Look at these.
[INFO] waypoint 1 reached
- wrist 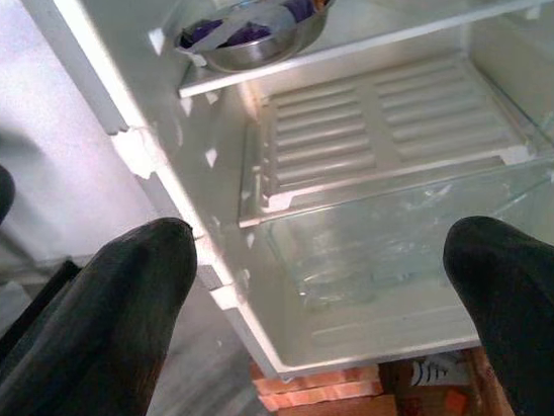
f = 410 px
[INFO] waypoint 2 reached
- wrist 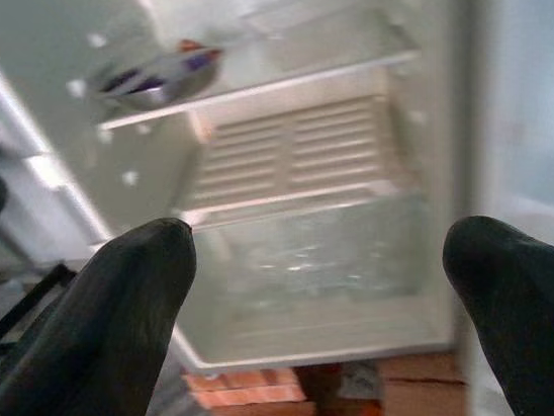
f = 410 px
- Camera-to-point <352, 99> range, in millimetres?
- 693 millimetres.
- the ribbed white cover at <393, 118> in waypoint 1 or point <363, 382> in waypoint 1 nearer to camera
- The ribbed white cover at <393, 118> in waypoint 1.
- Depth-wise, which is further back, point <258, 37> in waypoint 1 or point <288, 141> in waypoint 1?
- Point <288, 141> in waypoint 1.
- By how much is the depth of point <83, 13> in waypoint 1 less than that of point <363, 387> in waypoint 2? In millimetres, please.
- 553 millimetres.
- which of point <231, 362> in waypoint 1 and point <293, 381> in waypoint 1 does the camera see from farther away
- Point <231, 362> in waypoint 1.
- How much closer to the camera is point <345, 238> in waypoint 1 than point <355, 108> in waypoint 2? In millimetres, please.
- 119 millimetres.
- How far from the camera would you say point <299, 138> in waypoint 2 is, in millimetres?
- 642 millimetres.
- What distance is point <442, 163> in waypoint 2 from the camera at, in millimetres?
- 422 millimetres.
